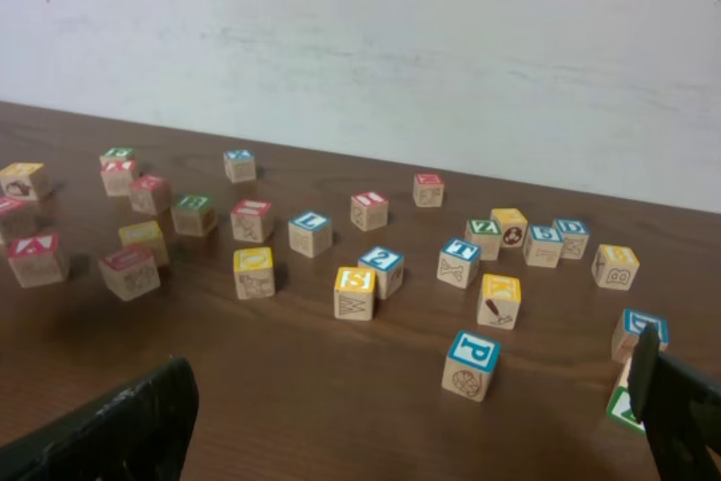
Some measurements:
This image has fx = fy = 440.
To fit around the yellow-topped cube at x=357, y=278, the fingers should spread 1 inch.
